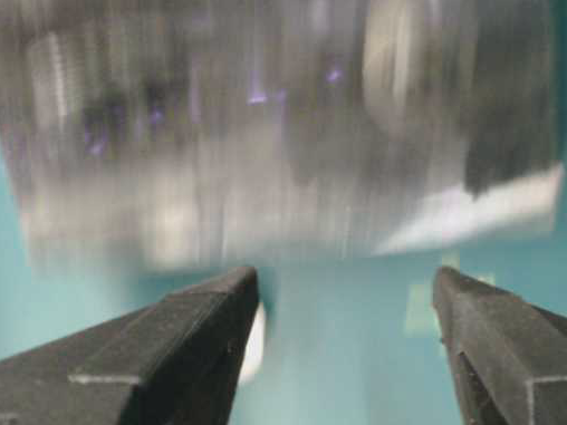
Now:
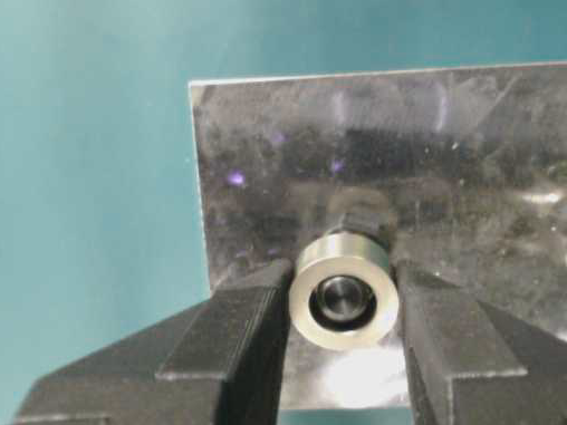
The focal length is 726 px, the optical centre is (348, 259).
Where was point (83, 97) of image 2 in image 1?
out of view
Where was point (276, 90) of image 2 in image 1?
out of view
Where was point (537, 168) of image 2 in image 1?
out of view
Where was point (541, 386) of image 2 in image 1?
on the gripper
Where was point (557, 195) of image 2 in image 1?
out of view
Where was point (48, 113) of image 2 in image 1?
out of view
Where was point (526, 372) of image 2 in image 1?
on the gripper
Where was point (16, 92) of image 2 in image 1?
out of view
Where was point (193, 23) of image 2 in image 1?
out of view
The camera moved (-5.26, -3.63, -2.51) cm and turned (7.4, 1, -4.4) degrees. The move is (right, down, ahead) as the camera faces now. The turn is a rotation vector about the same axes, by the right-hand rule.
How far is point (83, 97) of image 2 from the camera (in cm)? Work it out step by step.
Same point in image 1: out of view, so can't triangulate
Depth by eye ~ 23.2 cm
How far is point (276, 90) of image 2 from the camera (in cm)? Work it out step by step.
Same point in image 1: out of view, so can't triangulate
Depth by eye ~ 20.4 cm
